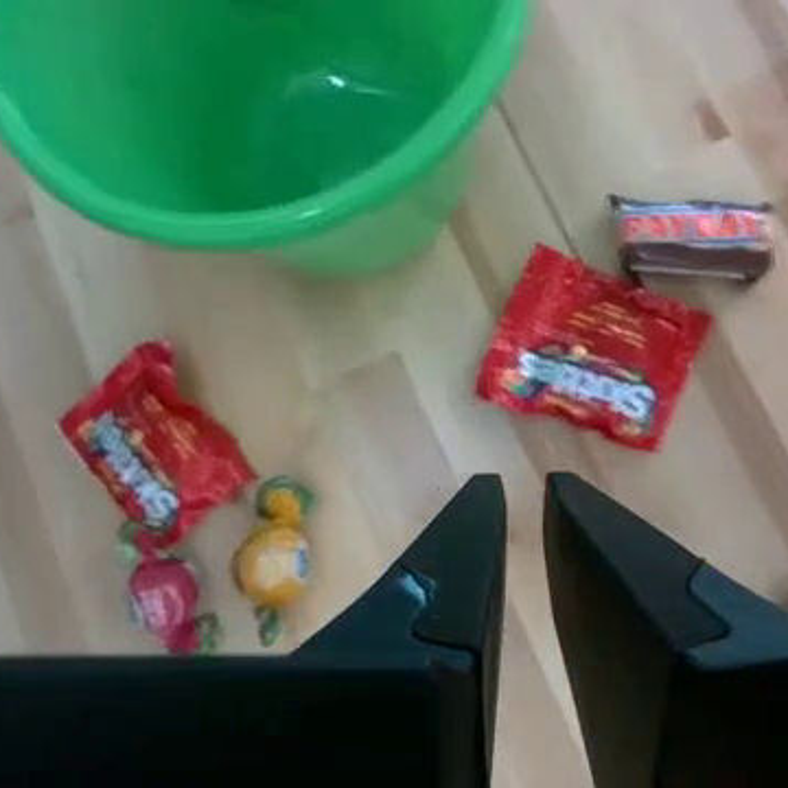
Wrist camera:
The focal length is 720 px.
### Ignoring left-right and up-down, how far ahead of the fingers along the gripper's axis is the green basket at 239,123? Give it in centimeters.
24.5cm

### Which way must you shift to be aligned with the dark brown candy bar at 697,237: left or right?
Right

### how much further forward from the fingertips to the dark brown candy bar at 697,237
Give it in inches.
7.8in

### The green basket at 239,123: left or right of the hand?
Left

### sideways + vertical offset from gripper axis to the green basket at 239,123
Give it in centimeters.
Left by 11.6cm, up by 5.5cm

